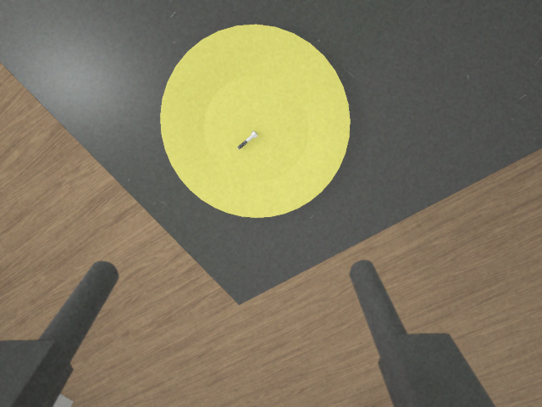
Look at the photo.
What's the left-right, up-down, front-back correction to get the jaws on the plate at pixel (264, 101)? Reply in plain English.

Estimate: 18 mm to the right, 13 mm up and 311 mm forward.

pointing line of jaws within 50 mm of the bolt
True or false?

true

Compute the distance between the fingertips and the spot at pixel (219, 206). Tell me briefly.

About 320 mm straight-line.

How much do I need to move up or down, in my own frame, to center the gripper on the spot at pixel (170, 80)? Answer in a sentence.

Go 43 mm up.

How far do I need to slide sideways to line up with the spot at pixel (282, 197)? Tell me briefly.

45 mm to the right.

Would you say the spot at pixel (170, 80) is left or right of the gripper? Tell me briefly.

Looks like left.

